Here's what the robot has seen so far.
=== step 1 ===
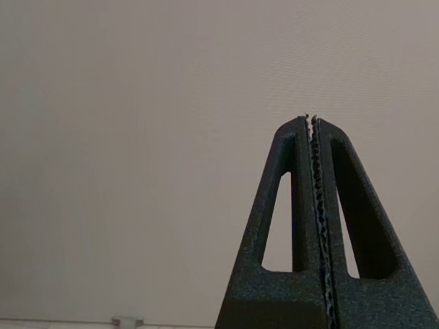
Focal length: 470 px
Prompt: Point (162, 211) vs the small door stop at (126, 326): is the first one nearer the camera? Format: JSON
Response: {"estimate": true}

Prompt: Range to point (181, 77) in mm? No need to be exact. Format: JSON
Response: {"estimate_mm": 522}

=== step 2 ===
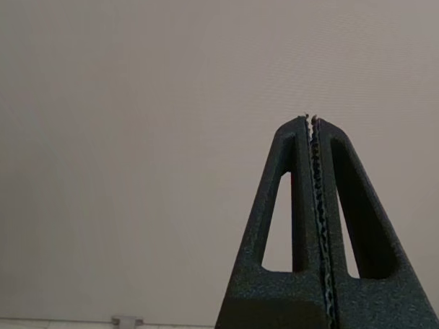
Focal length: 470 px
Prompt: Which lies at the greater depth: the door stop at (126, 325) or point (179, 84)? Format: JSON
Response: {"estimate": "door stop at (126, 325)"}

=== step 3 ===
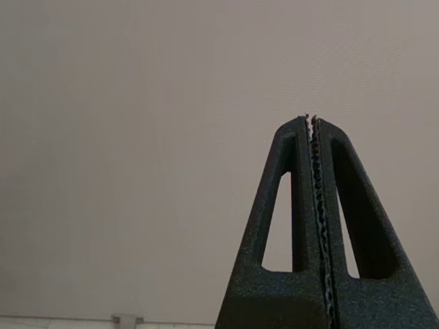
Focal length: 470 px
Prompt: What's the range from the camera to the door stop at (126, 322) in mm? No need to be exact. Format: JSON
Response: {"estimate_mm": 861}

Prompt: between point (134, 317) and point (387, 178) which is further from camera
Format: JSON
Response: {"estimate": "point (134, 317)"}

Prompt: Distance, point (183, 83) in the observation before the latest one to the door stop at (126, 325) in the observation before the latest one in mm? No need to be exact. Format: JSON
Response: {"estimate_mm": 525}

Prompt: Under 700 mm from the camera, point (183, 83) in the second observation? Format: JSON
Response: {"estimate": true}

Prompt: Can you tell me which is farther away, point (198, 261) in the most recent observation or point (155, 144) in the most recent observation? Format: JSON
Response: {"estimate": "point (198, 261) in the most recent observation"}

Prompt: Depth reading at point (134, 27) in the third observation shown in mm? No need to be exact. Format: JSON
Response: {"estimate_mm": 485}

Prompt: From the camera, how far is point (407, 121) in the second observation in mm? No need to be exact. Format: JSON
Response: {"estimate_mm": 539}

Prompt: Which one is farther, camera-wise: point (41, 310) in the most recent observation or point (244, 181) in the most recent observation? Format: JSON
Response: {"estimate": "point (41, 310) in the most recent observation"}

